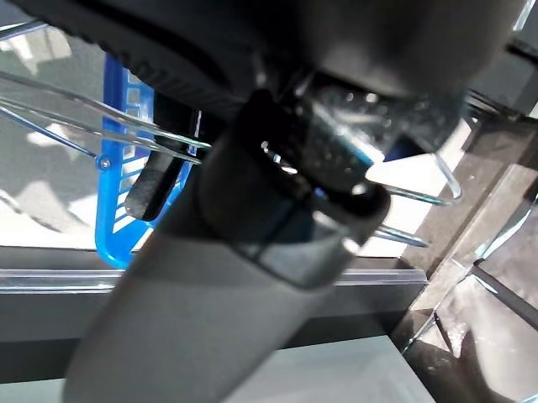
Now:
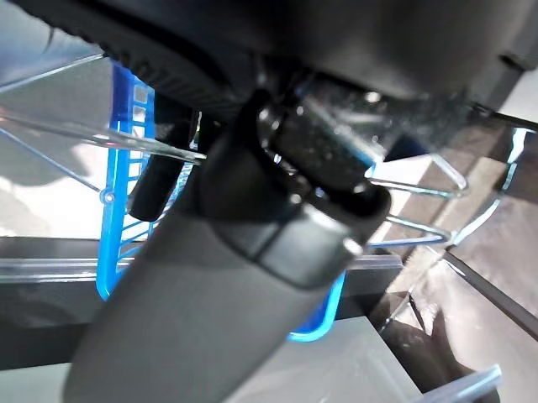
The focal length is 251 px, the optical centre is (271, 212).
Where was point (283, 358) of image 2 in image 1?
[298, 380]
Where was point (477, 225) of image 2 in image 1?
[507, 237]
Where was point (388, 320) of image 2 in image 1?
[412, 340]
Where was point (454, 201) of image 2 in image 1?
[482, 212]
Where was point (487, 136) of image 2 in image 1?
[515, 142]
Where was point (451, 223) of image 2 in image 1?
[480, 235]
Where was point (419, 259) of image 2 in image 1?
[445, 274]
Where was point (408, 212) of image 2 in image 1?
[431, 223]
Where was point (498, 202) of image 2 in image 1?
[530, 213]
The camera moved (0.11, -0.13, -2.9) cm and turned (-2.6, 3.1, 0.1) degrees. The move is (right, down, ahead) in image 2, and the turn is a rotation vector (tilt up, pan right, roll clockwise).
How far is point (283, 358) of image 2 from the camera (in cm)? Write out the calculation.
Match in image 1: (298, 380)
Lens distortion: small
Corrected for the turn = (298, 380) rotated by (2.6, -3.1, -0.1) degrees = (284, 363)
Disparity in y = 363 - 358 = 5 px, too small to triangulate
Estimated depth: about 81.6 cm
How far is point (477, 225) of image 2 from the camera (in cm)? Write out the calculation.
Match in image 1: (507, 237)
Lens distortion: small
Corrected for the turn = (507, 237) rotated by (2.6, -3.1, -0.1) degrees = (482, 224)
Disparity in x = 482 - 477 = 5 px, too small to triangulate
Estimated depth: about 92.3 cm
